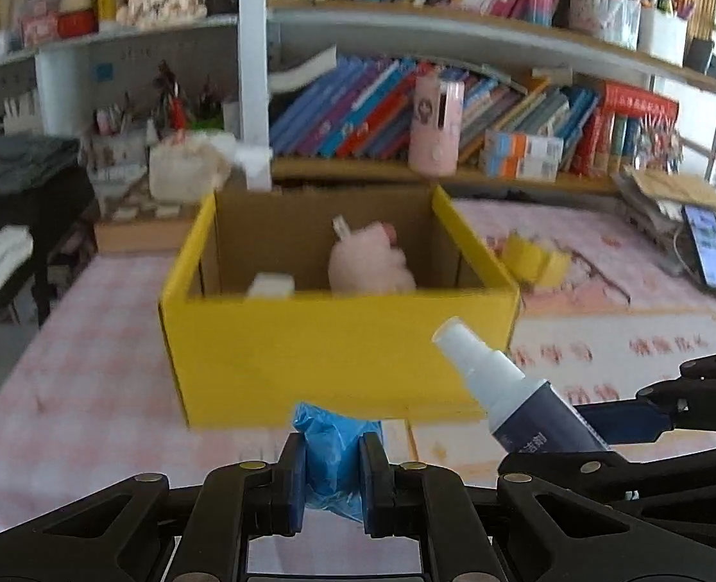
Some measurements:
Operator: Could you figure out which of pixel (54, 318) and pixel (231, 325) is farther away?
Robot: Pixel (54, 318).
Operator: What's the z-distance of pixel (400, 380) from the camera? No need to be exact.
Robot: ~0.34 meters.
Operator: Depth reading at pixel (119, 162)? No need to be exact.
Robot: ~0.86 meters.
Operator: what depth is pixel (552, 264) at
No need to be exact.
Robot: ~0.53 meters.
Operator: How far away from the viewer does pixel (423, 274) sit? No need to be exact.
Robot: ~0.53 meters.
Operator: Please tell me the depth of pixel (464, 434) as seen from the camera. No need to be exact.
Robot: ~0.35 meters.
Operator: Please estimate how far pixel (54, 318) lies from pixel (119, 162). No need to be exact.
Robot: ~0.52 meters.
